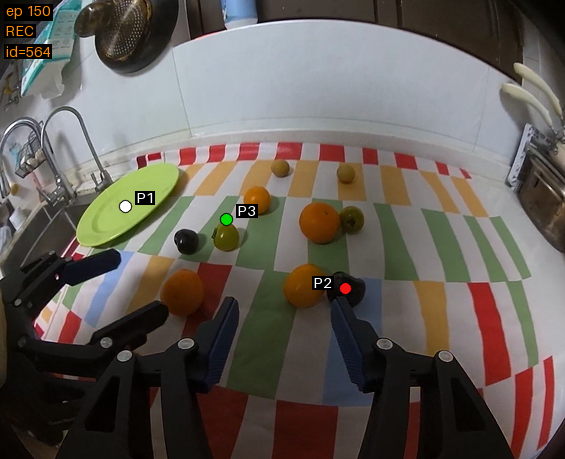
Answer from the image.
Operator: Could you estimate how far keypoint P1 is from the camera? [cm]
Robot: ~30.9 centimeters.
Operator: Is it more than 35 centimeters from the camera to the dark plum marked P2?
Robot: No.
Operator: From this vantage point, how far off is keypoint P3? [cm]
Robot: ~25.9 centimeters.
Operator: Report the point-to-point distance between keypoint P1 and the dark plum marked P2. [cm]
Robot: ~36.5 centimeters.
